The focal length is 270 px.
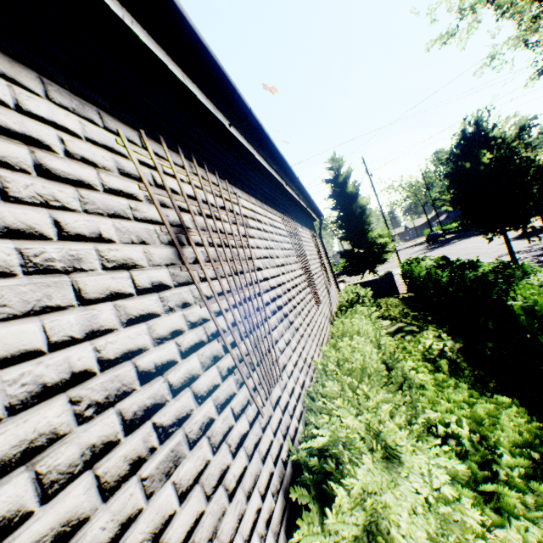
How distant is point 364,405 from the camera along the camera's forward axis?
221 cm

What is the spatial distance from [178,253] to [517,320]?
5.24 metres

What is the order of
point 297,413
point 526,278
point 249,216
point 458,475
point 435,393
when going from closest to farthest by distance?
point 458,475 < point 297,413 < point 249,216 < point 435,393 < point 526,278

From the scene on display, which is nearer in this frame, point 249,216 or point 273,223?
point 249,216

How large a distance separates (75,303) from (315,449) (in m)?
1.91

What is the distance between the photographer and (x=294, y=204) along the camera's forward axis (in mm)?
6891

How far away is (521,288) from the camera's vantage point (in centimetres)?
412

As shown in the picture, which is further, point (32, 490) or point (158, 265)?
point (158, 265)

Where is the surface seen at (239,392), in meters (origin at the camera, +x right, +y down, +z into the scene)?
(-0.19, 0.74, 1.65)

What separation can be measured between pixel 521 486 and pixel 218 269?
10.2 feet

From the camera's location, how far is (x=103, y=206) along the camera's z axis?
1145 mm

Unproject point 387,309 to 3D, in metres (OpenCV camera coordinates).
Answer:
(3.87, 1.26, 9.08)

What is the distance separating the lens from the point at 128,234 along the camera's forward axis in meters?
1.23

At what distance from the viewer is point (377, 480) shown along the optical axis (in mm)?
1595

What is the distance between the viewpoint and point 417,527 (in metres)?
1.48

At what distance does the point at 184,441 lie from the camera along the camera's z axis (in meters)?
1.13

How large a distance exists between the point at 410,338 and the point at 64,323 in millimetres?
6338

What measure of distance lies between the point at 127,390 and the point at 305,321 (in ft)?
10.1

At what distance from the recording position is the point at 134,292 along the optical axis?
3.77ft

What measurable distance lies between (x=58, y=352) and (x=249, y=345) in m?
1.29

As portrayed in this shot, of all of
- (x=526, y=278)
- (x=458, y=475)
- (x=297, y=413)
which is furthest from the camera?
(x=526, y=278)

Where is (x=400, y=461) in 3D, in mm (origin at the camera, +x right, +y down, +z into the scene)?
(859, 1273, 1814)

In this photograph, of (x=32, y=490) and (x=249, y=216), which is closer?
(x=32, y=490)
